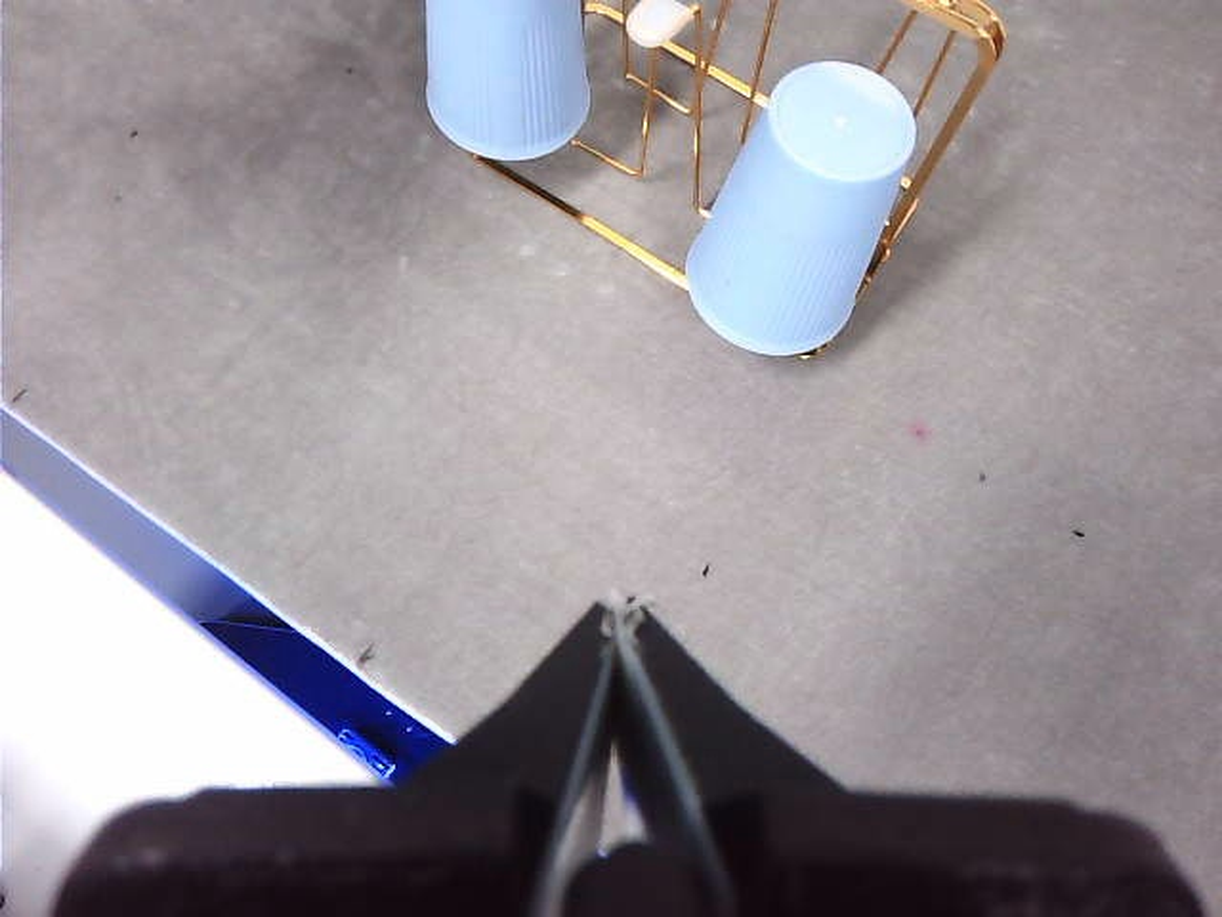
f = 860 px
Q1. Measured side to side, is the blue cup at (778, 258) larger than 3 cm? Reply YES or NO.
A1. YES

Q2. What's the end-to-end length of the blue cup at (778, 258)? In cm, please. Round it.
A2. 13 cm

